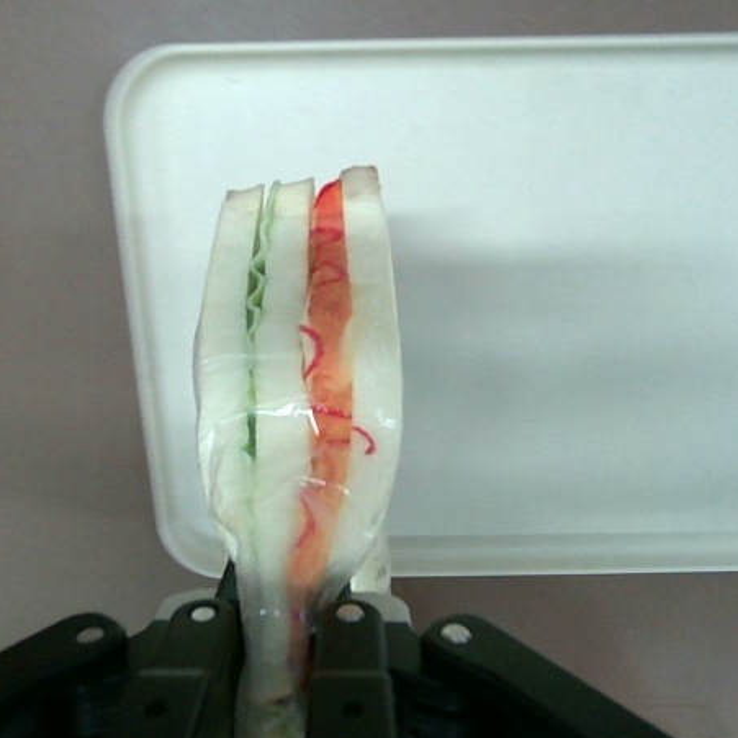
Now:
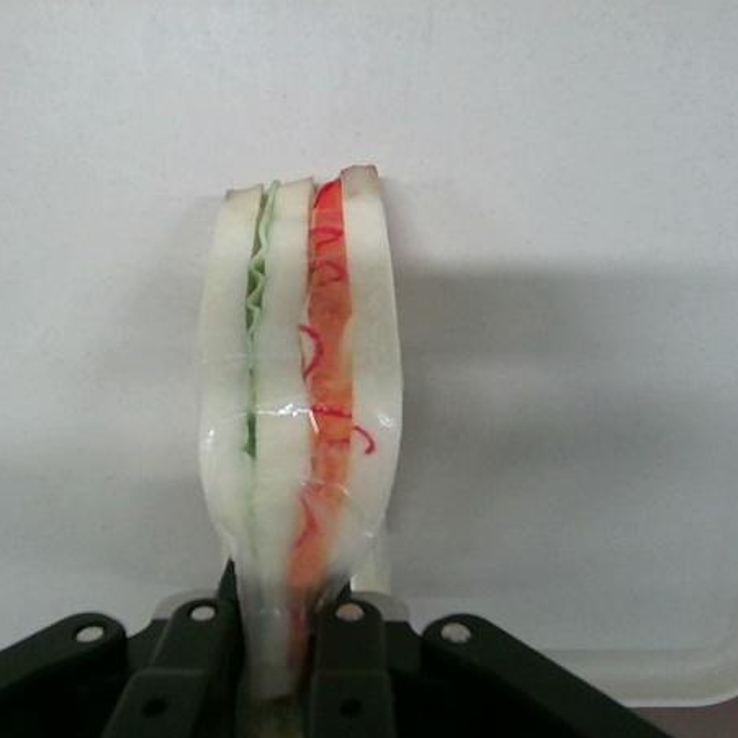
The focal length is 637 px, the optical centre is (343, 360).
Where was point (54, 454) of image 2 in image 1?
hidden
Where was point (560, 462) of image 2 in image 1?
[708, 390]
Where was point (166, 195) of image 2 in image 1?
[446, 206]
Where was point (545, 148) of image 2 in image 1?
[713, 169]
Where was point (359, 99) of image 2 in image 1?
[586, 138]
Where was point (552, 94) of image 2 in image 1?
[720, 132]
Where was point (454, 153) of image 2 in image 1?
[649, 174]
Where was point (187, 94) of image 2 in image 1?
[468, 137]
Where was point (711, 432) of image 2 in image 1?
out of view
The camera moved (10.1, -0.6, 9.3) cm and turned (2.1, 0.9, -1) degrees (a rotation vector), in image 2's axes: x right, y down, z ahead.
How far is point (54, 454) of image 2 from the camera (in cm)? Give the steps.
Same point in image 1: hidden, so can't triangulate
Depth by eye ≈ 22.9 cm
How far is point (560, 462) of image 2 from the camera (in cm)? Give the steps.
Same point in image 1: (708, 390)
Lens distortion: small
With the camera's turn undone = (708, 390) rotated by (-2.1, -0.9, 1) degrees = (695, 419)
Shift in x = 695 - 560 = 135 px
Pixels from centre = 695 - 343 = 352 px
Depth = (focal length × move right - pixels from centre × move ahead) / shift = (637 × 10.1 - 352 × 9.3) / 135 = (6433.7 - 3273.6) / 135 = 3160.1 / 135 = 23.4 cm
